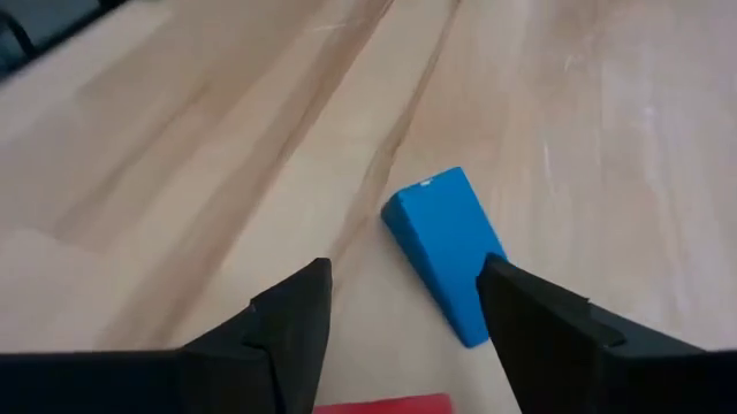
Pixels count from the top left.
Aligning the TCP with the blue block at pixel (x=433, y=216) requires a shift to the right.
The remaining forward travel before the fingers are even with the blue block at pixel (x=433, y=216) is 26mm.
